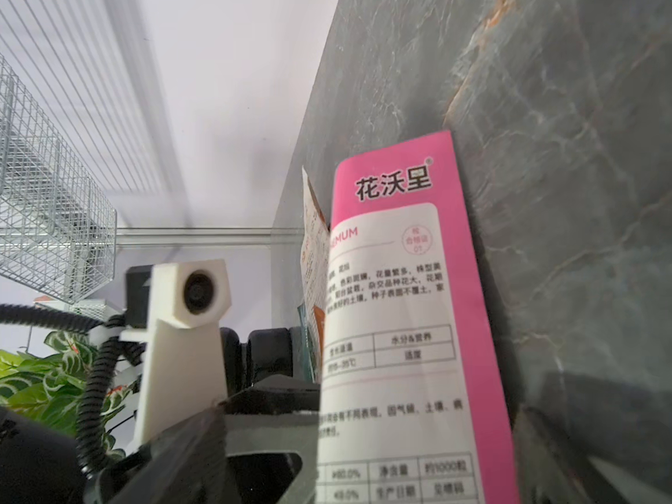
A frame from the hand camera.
Which way should I jog the tool to line it up with the pink packet at pixel <418, 503>, left or right?

right

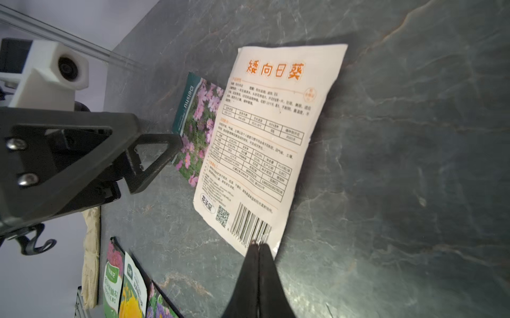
Which way should I jog the tool to line it up with the packet at pixel <280, 81>, left or right?

right

